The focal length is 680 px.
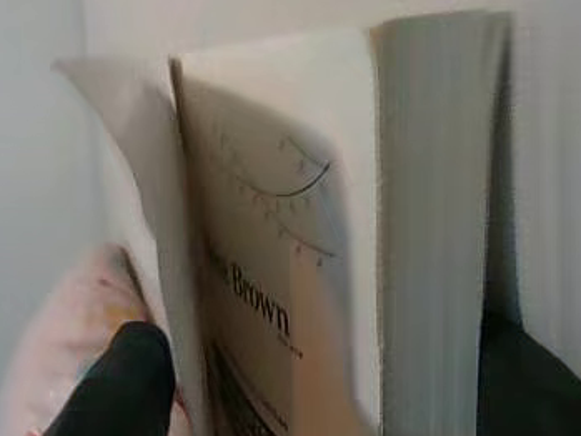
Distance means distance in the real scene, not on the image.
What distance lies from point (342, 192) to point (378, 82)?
16 mm

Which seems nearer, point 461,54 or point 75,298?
point 461,54

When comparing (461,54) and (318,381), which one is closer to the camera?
(461,54)

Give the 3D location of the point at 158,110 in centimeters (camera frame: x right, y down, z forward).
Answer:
(-2.7, -2.2, 14.0)

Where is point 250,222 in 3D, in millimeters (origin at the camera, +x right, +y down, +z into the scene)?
(-7, 1, 117)

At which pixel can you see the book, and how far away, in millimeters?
[298,366], 108 millimeters

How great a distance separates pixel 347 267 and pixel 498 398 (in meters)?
0.025

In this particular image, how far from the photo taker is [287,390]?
0.374ft

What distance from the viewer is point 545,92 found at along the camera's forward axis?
85 mm

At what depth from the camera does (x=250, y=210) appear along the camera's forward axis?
0.383 ft

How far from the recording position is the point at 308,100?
0.090 m

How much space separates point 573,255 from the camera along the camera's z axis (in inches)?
3.40

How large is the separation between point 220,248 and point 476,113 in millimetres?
64

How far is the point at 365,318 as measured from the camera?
0.289 ft

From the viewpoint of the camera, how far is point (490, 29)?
0.079m

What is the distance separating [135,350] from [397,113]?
4.8 cm

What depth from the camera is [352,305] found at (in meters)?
0.090

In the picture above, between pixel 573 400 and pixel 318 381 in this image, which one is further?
pixel 318 381
